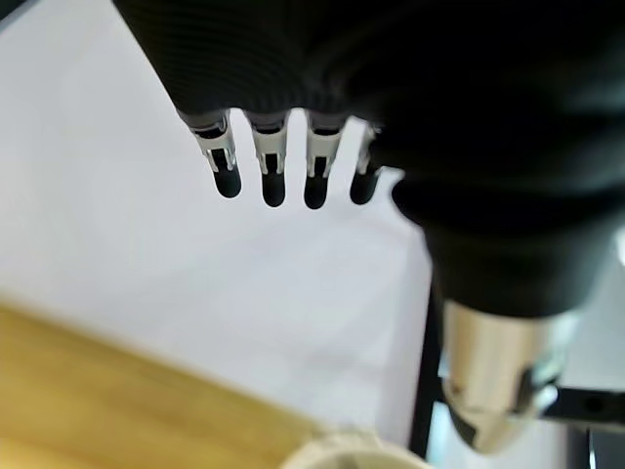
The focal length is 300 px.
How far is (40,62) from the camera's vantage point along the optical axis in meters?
0.247

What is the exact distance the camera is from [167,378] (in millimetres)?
198

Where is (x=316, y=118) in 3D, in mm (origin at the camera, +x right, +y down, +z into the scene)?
(0, -43, 97)

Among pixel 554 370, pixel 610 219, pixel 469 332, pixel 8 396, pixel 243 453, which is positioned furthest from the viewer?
pixel 243 453

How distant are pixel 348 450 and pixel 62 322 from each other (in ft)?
0.710

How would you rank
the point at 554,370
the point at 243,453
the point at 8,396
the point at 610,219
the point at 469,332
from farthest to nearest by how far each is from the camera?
the point at 243,453, the point at 8,396, the point at 554,370, the point at 469,332, the point at 610,219

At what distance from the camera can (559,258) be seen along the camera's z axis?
0.063 metres

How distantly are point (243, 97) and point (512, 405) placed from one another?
0.159 metres

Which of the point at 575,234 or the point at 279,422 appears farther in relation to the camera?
the point at 279,422

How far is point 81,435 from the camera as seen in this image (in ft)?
0.528

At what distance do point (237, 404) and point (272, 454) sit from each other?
42 mm

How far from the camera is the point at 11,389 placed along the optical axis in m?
0.153

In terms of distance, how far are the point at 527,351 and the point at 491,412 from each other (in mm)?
65

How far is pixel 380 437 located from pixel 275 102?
30.5 cm

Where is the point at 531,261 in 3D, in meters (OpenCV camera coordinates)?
(0.044, 0.002, 0.063)

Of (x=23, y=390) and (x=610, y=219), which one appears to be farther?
(x=23, y=390)

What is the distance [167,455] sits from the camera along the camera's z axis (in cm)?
17.6

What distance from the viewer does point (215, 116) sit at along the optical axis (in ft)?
0.295

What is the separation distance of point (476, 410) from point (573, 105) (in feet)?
0.489

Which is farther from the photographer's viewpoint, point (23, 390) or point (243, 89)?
point (23, 390)

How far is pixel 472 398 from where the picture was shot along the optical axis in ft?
0.451

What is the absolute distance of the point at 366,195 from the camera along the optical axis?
152mm

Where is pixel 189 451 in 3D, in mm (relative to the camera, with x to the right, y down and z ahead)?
(-77, 120, 183)
